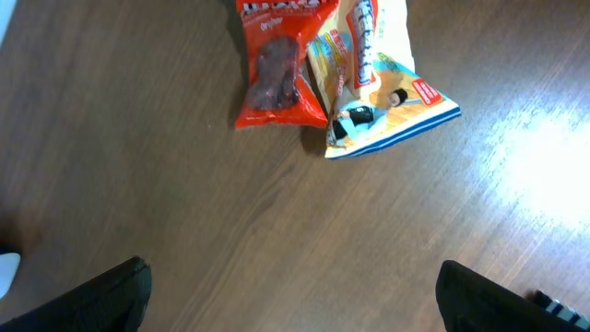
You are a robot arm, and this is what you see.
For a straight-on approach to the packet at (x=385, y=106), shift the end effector 8.9 cm right and 0.3 cm up.
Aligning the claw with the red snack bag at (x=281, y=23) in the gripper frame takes 1.2 cm left and 7.6 cm up.
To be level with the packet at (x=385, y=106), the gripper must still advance 21.6 cm.
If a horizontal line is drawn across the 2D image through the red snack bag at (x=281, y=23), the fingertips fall below it.
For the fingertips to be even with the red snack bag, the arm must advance 24.9 cm.
